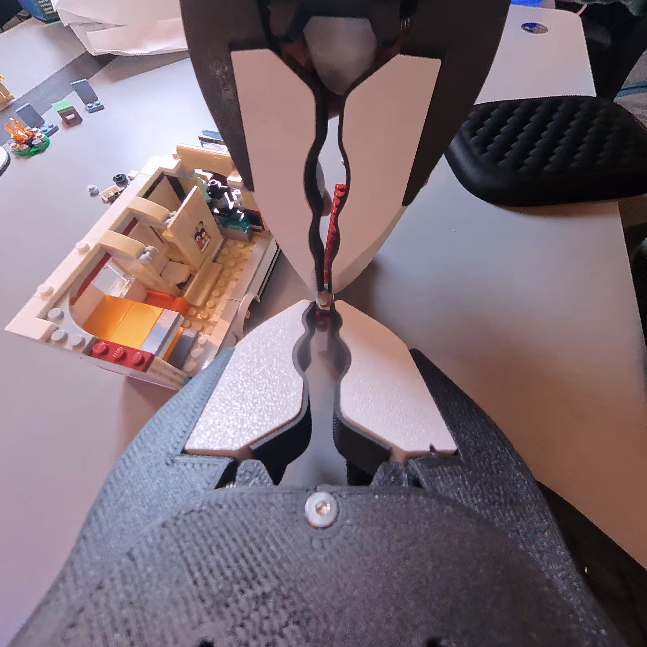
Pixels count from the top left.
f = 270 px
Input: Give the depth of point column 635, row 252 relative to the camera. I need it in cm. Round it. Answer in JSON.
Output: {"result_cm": 22}
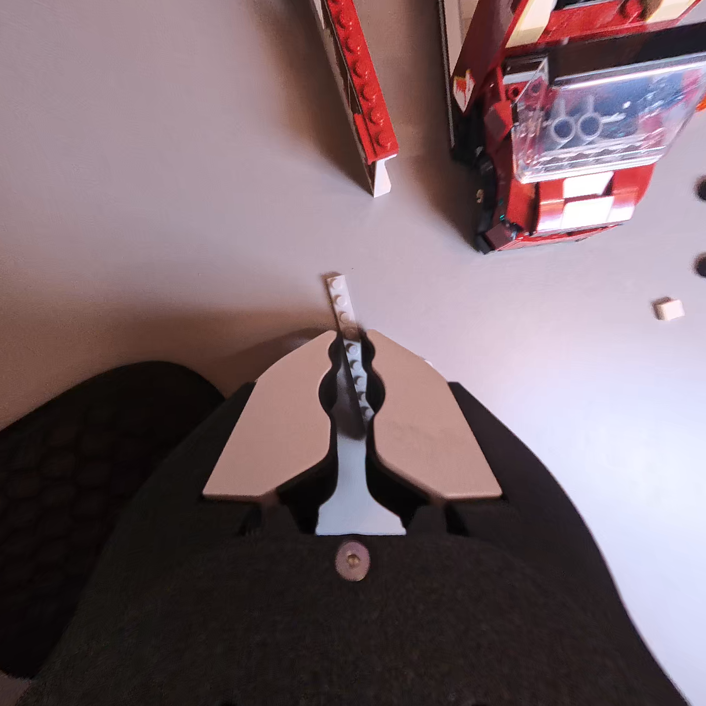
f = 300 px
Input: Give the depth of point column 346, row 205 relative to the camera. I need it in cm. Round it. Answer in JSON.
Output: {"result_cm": 14}
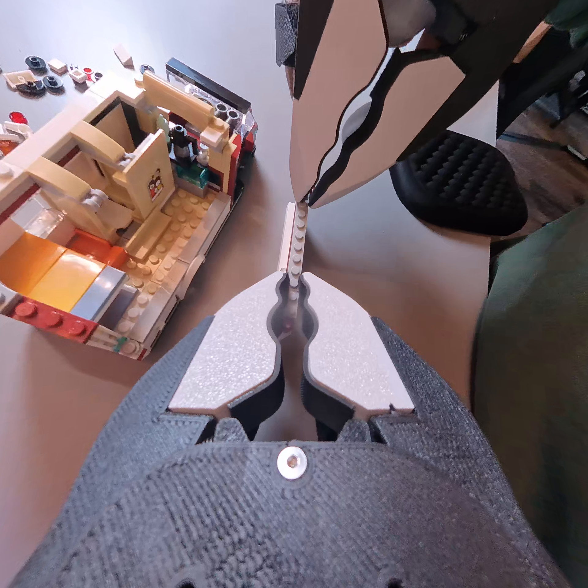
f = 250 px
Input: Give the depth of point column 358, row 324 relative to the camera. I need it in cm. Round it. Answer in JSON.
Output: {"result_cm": 9}
